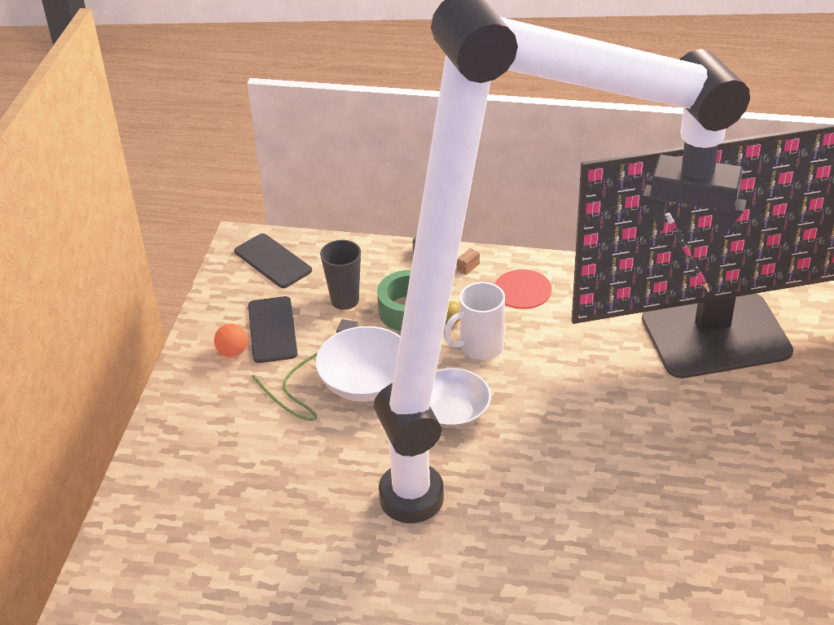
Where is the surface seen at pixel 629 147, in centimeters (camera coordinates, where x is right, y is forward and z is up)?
(41.4, 259.4, 32.2)

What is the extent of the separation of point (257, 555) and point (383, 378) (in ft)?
1.297

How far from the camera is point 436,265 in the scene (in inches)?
66.28

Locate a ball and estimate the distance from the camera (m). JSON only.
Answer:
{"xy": [230, 340], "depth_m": 2.212}

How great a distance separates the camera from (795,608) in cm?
184.1

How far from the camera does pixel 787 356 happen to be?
7.199 feet

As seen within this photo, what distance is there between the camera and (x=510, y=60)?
1.505 m

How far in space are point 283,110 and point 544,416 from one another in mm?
928

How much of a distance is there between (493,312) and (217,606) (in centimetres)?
64.7

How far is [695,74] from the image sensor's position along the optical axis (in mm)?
1649

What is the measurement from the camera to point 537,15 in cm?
457.0

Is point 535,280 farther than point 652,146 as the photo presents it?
No

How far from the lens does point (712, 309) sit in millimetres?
2213

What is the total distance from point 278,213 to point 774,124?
1049 millimetres

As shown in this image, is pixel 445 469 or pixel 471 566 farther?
pixel 445 469

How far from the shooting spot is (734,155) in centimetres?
198.8

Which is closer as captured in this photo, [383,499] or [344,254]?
[383,499]

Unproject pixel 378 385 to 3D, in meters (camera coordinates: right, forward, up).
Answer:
(-0.064, 2.184, -0.120)
